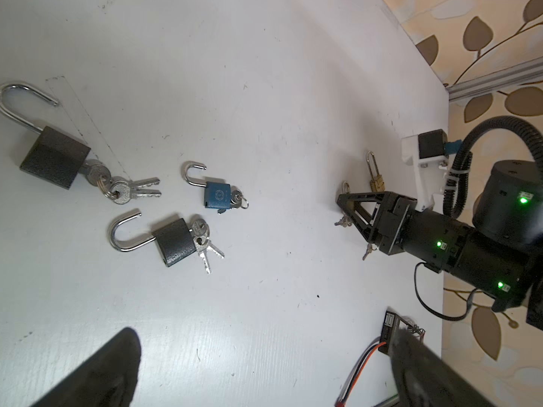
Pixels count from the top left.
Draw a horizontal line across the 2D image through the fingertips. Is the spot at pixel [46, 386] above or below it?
Below.
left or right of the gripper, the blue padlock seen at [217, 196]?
Left.
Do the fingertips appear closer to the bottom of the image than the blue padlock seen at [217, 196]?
Yes.
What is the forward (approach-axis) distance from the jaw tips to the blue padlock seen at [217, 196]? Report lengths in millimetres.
About 161 mm.
